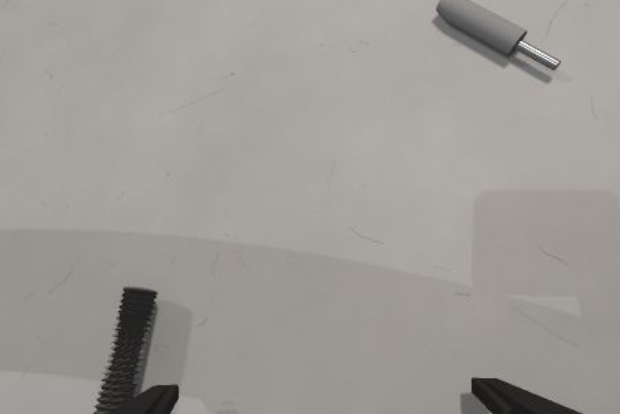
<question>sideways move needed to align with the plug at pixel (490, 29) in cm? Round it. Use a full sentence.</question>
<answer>Taken left-right from the claw, the plug at pixel (490, 29) is located 7cm right.</answer>
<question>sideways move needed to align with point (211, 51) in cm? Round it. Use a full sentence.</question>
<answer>Taken left-right from the claw, point (211, 51) is located 5cm left.</answer>
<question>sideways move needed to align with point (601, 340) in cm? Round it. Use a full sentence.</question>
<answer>Taken left-right from the claw, point (601, 340) is located 9cm right.</answer>
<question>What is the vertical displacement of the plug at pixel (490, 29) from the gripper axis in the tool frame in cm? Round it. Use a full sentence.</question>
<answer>Looking through the wrist camera, the vertical separation between the gripper's forward line and the plug at pixel (490, 29) is 13cm up.</answer>
